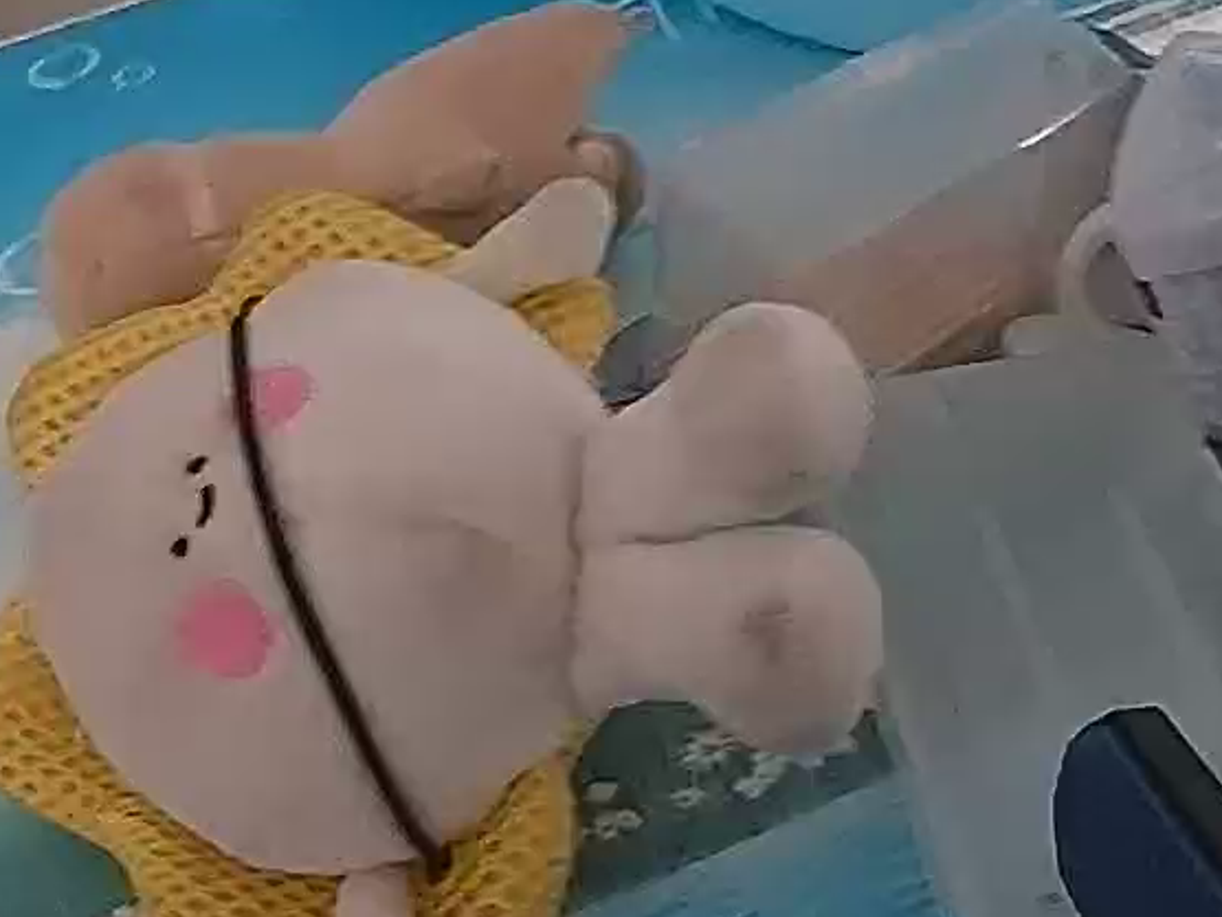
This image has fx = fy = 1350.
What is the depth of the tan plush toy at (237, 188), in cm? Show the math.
Actual size ≈ 9.8 cm
Endpoints: (43, 233), (590, 108)
Size in the image = √((590 - 43)² + (233 - 108)²) = 561 px
Distance = focal length × actual size / size in the image = 1350 × 9.8 / 561 = 23.6 cm
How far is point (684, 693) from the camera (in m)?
0.138
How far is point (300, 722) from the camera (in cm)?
14.4
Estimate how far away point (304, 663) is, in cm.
14.3
